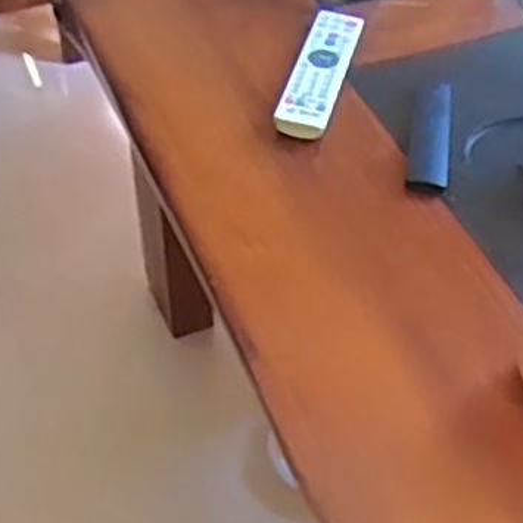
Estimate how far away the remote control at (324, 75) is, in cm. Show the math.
Edges: (339, 12), (293, 138)
Actual span parallel to the image plane ≈ 13.5 cm
Span in the image = √((339 − 293)² + (138 − 12)²) = 134 px
Focal length ≈ 950 px
Distance from the camera = focal length × actual span / span in the image = 950 × 13.5 / 134 = 95.7 cm
